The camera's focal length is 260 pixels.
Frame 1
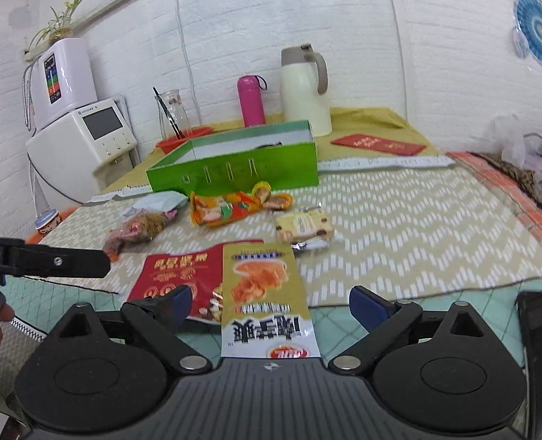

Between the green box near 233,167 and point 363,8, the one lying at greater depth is point 363,8.
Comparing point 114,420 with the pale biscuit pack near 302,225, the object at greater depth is the pale biscuit pack near 302,225.
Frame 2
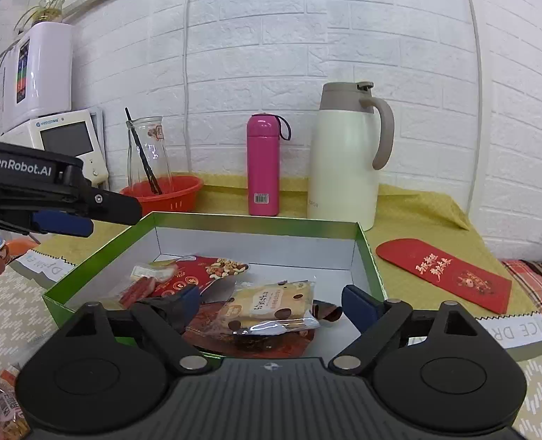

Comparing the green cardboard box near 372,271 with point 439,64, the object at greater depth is point 439,64.
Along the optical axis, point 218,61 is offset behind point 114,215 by 37 centimetres.
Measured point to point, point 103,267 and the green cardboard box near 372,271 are 28 centimetres apart.
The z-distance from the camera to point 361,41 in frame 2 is 42 centimetres.
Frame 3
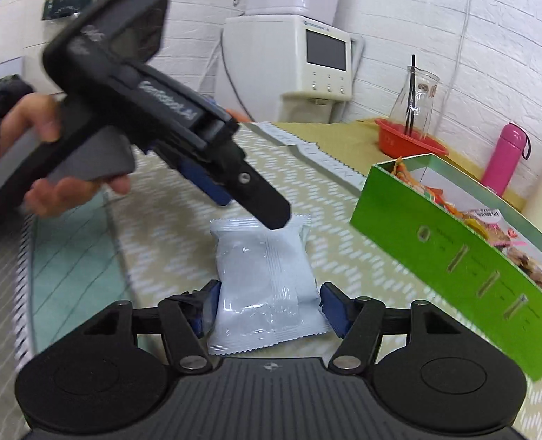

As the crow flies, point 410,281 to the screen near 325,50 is 64 centimetres.
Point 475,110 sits 44 centimetres from the camera.
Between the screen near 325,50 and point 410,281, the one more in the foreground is point 410,281.
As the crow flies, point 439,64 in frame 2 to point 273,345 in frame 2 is 59 centimetres.
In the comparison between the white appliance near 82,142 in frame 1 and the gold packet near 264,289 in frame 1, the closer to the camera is the gold packet.
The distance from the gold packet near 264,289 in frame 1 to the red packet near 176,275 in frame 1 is 8 centimetres.
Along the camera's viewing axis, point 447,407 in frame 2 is 3 centimetres out.
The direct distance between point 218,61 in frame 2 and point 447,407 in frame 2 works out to 63 centimetres.
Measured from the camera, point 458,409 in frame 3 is 3 centimetres away.
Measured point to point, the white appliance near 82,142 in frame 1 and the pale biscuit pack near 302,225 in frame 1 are 79 centimetres apart.
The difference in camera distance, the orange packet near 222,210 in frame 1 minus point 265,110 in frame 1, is -45 centimetres.
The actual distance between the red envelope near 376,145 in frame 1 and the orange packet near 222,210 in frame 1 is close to 39 centimetres.
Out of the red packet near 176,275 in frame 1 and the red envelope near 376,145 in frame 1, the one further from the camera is the red envelope.
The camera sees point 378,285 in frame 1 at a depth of 20 centimetres.
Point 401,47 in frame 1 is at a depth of 59 centimetres.
